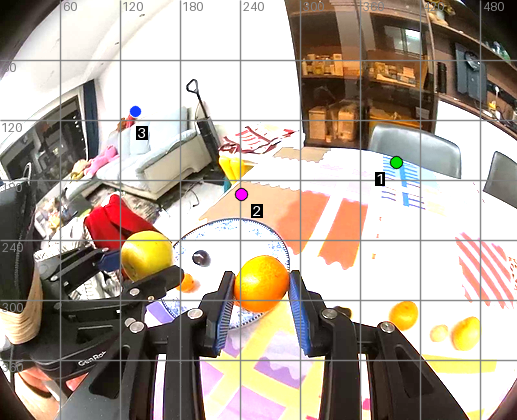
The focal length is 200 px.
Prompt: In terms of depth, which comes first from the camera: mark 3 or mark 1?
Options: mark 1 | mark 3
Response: mark 1

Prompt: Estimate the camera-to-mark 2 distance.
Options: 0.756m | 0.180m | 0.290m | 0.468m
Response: 0.468m

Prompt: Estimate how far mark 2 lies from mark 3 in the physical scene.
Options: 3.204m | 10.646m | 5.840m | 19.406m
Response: 3.204m

